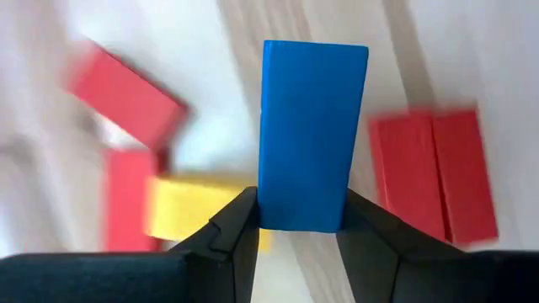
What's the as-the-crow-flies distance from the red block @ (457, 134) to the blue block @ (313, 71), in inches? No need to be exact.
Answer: 4 in
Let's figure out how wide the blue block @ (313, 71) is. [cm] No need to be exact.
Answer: 3 cm
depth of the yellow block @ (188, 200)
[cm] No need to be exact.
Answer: 13 cm
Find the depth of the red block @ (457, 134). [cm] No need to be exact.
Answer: 14 cm
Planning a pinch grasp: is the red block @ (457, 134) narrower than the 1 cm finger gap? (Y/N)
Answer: N
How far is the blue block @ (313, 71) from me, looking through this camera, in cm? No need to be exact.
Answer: 7 cm
